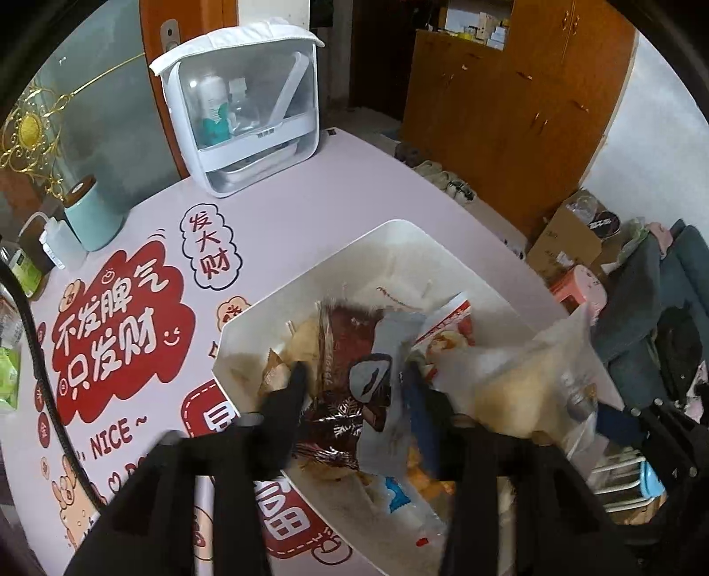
- Does the surface at (148,144) appear closer to the camera than the surface at (216,366) in this picture?
- No
- Can you tell how far the surface at (411,279) is from the camera? No need to be exact.
- 13 inches
- Between the surface at (502,234) and the surface at (152,219), which is further from where the shot was taken?
- The surface at (502,234)
- What distance separates the surface at (440,463) from the camera? No need to be exact.
- 3 inches
- The surface at (494,191) closer than 90 inches to the lens?
- Yes
